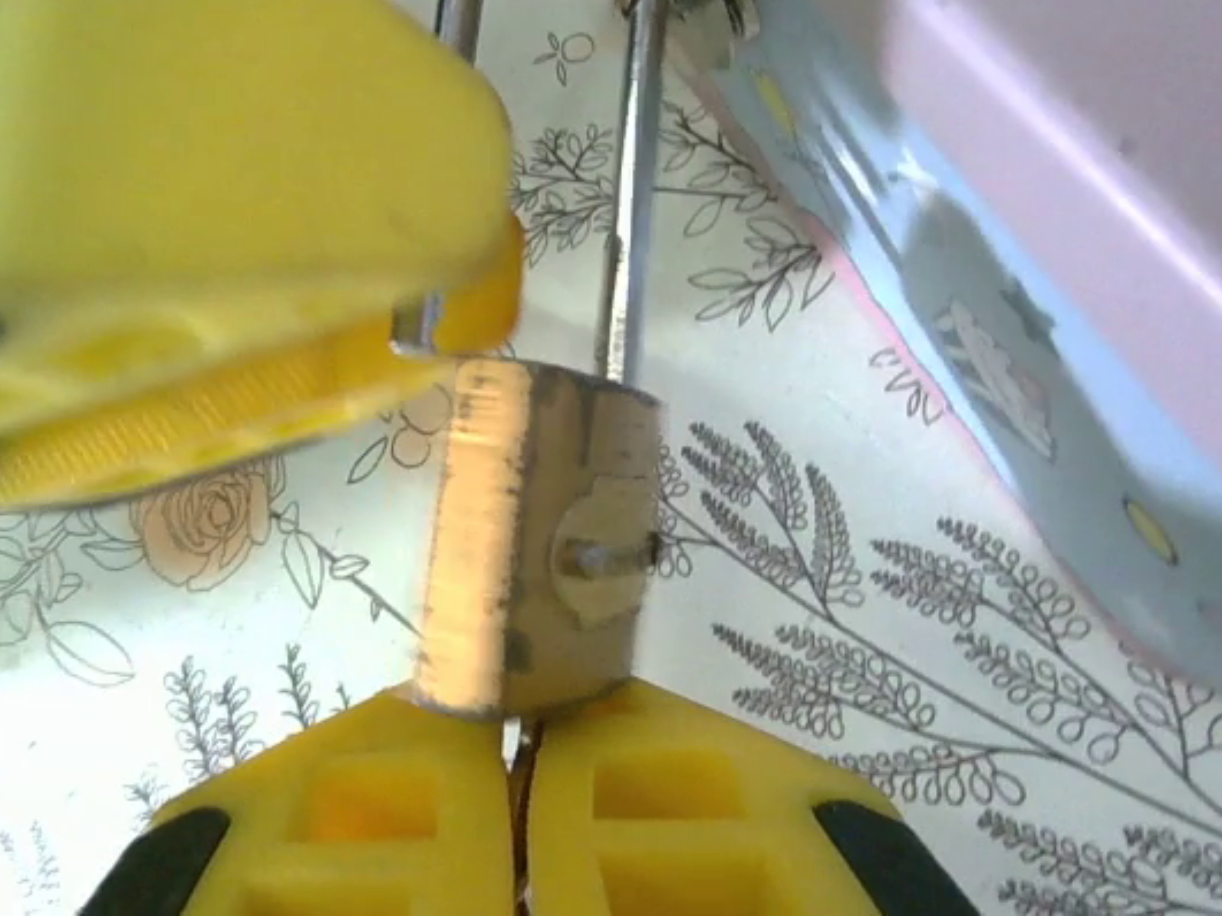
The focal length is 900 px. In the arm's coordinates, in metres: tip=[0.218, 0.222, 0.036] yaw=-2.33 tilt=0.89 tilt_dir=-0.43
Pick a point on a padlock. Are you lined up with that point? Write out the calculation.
Padlock: at (537, 548)
Where the gripper would land, going straight down: (590, 709)
Error right in the image ≈ 0.014 m, after correcting for the viewing angle (in raw pixels, the point is left of the landing spot)
Error up in the image ≈ 0.010 m
Image right, in the arm's axes = (cos(yaw), sin(yaw)) = (cos(-2.33), sin(-2.33)) = (-0.688, -0.725)
Image up, in the arm's axes = (-sin(yaw), cos(yaw)) = (0.725, -0.688)
Move = error right * image right + error up * image up = 0.014 * (-0.688, -0.725) + 0.010 * (0.725, -0.688) = (-0.002, -0.017) m
Goal = tip + move = (0.218, 0.222) + (-0.002, -0.017) = (0.216, 0.205) m
Length of the move = sqrt((-0.002)^2 + (-0.017)^2) = 0.017 m
Lined up (within 0.02 m)? 0.017 < 0.02, so yes
